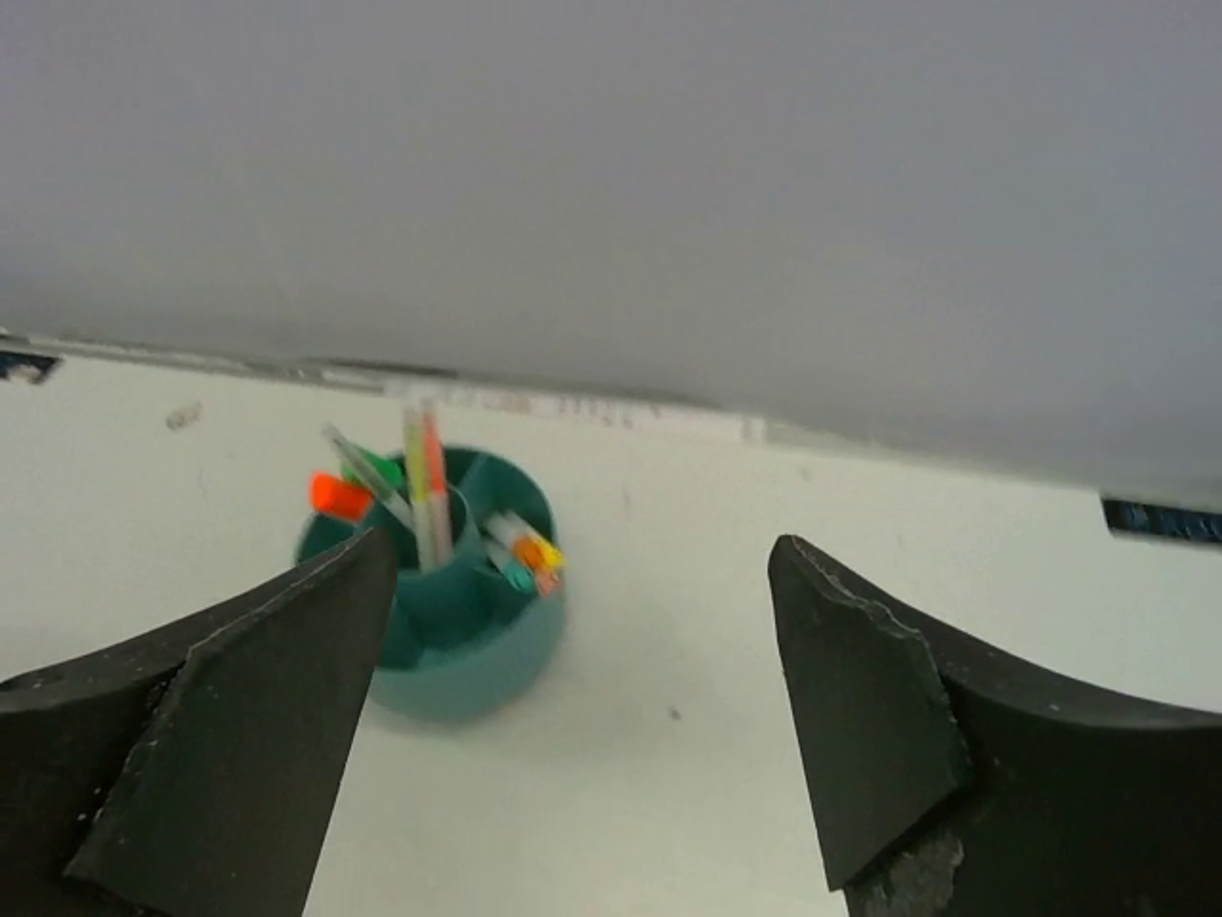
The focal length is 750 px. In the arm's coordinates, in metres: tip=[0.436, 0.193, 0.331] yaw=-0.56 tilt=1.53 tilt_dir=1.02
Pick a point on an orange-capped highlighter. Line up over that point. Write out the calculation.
Orange-capped highlighter: pixel (337, 497)
Where the gripper would land: (643, 854)
Error right in the image ≈ -0.168 m
Error up in the image ≈ 0.166 m
Image right, in the arm's axes = (cos(yaw), sin(yaw)) = (cos(-0.56), sin(-0.56)) = (0.847, -0.531)
Image up, in the arm's axes = (-sin(yaw), cos(yaw)) = (0.531, 0.847)
Move = error right * image right + error up * image up = -0.168 * (0.847, -0.531) + 0.166 * (0.531, 0.847) = (-0.054, 0.230) m
New position = tip + move = (0.436, 0.193) + (-0.054, 0.230) = (0.382, 0.423) m
Distance to move = sqrt((-0.054)^2 + 0.230^2) = 0.236 m
Lined up already (within 0.02 m)? 0.236 >= 0.02, so no
